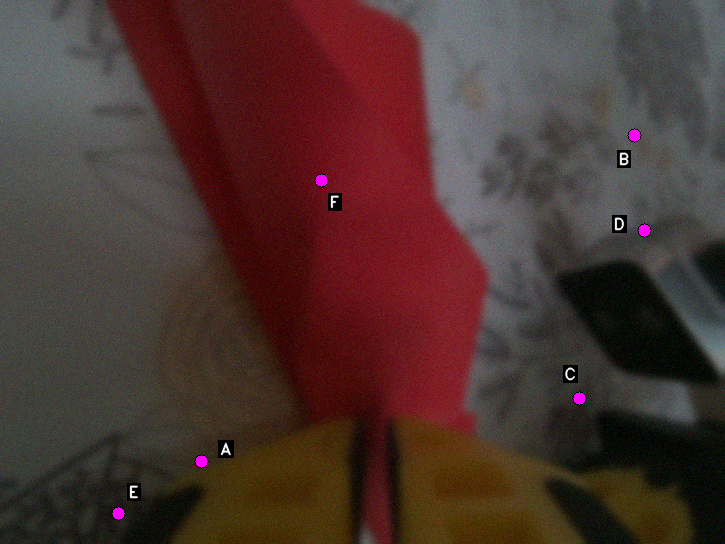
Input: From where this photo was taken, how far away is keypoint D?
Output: 0.125 meters
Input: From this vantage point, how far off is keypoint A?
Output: 0.079 meters
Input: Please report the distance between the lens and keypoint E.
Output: 0.071 meters
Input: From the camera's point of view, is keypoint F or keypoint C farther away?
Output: keypoint C
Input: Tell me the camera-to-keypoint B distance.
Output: 0.213 meters
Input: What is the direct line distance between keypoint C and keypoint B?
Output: 0.134 meters
